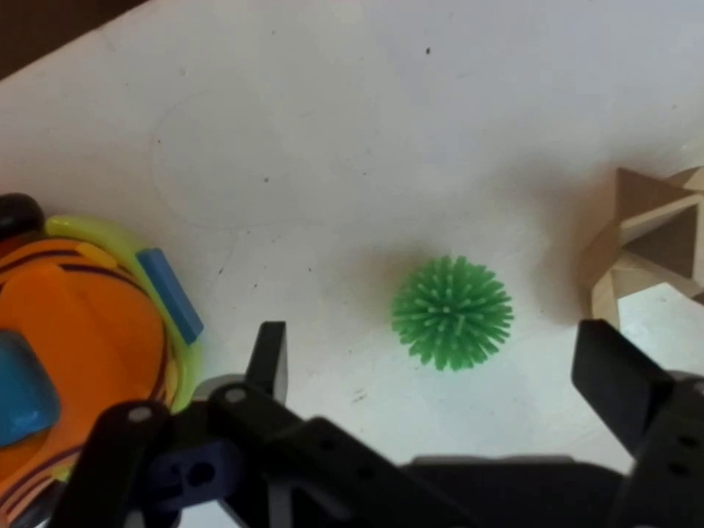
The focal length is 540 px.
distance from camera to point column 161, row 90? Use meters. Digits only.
0.181
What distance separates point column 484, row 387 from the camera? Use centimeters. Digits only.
20.8
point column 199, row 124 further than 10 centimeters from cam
Yes.
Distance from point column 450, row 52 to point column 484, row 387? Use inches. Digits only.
4.9
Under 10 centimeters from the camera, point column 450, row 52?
No.
